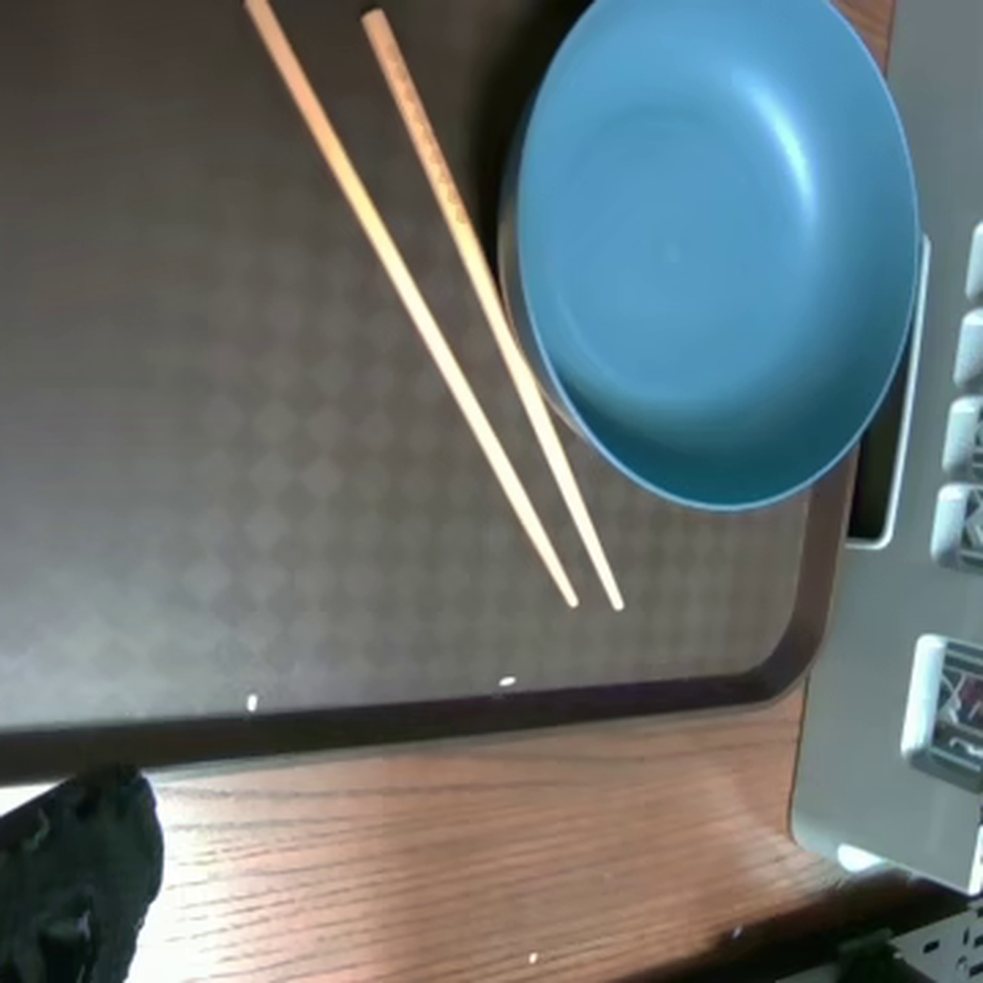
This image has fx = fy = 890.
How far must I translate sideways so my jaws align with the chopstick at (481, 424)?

0.031 meters to the left.

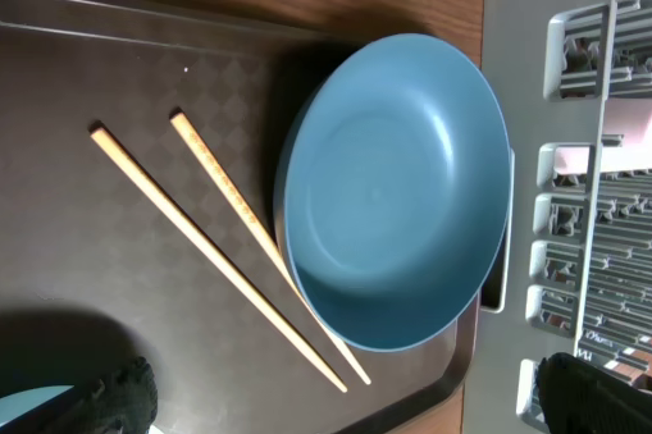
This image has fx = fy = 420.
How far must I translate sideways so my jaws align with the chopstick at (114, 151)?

0.111 meters to the left.

